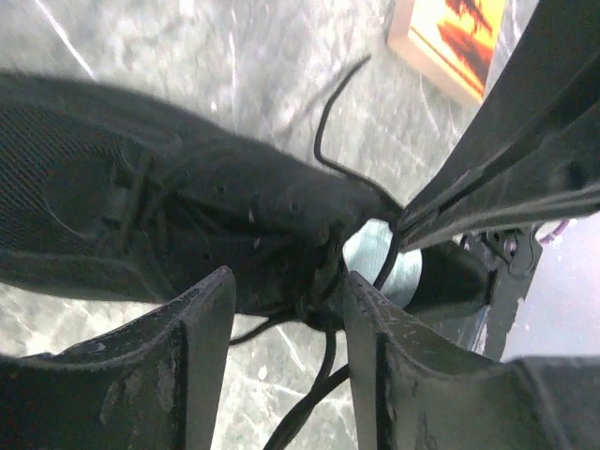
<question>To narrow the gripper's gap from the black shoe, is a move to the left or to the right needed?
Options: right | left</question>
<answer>left</answer>
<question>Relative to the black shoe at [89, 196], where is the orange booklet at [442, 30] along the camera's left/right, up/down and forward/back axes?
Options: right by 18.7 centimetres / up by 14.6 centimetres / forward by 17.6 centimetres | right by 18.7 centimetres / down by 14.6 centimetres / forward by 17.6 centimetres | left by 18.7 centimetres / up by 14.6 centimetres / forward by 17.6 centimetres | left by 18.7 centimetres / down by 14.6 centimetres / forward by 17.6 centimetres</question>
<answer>right by 18.7 centimetres / up by 14.6 centimetres / forward by 17.6 centimetres</answer>
